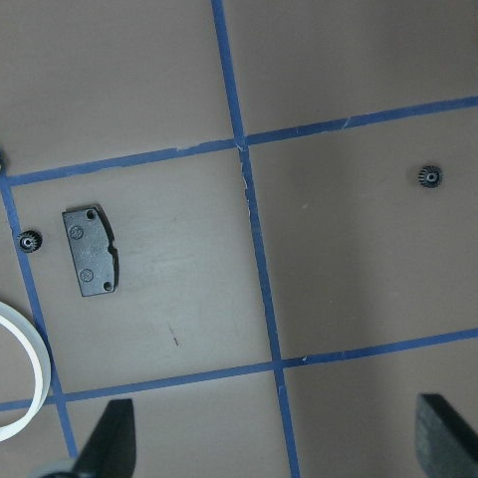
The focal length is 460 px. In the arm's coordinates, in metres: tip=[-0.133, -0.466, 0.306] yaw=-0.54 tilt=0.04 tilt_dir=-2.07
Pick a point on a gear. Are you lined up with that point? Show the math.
Gear: pixel (430, 176)
Going straight down, the gripper lands at: (249, 250)
Gap right in the picture ≈ 0.180 m
Gap up in the picture ≈ 0.071 m
Picture right, in the arm's axes = (cos(yaw), sin(yaw)) = (cos(-0.54), sin(-0.54)) = (0.858, -0.514)
Picture up, in the arm's axes = (-sin(yaw), cos(yaw)) = (0.514, 0.858)
Move = gap right × picture right + gap up × picture up = 0.180 × (0.858, -0.514) + 0.071 × (0.514, 0.858) = (0.191, -0.032) m
New position = tip + move = (-0.133, -0.466) + (0.191, -0.032) = (0.058, -0.498) m
Distance to move = √(0.191² + (-0.032)²) = 0.194 m
Lined up (within 0.02 m)? 0.194 ≥ 0.02, so no
